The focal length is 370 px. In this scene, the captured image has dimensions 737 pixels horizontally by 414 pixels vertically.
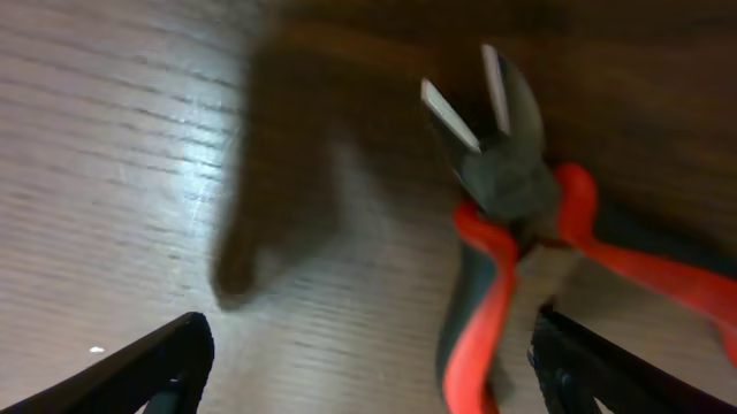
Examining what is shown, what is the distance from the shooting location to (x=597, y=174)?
73 millimetres

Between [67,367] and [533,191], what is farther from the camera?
[67,367]

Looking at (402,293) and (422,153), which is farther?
(402,293)

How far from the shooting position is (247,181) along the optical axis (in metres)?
0.080

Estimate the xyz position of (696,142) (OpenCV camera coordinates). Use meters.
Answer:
(0.061, -0.012, 0.068)

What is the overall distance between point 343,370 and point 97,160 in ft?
0.282

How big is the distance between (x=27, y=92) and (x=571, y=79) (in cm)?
10.3

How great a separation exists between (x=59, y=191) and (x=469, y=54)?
0.094 metres

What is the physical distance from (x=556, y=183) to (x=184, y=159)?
0.240ft

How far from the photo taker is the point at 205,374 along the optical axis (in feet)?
0.305

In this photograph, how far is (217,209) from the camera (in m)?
0.084

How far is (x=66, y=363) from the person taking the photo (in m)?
0.124

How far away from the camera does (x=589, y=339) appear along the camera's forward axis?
0.075 metres

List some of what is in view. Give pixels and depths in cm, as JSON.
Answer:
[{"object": "pliers", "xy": [504, 189], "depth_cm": 6.4}]

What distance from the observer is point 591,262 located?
8.4 centimetres

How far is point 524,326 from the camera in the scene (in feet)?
0.316

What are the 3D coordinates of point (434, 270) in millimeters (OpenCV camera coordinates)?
(17, 16, 89)

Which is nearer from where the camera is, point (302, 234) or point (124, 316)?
point (302, 234)
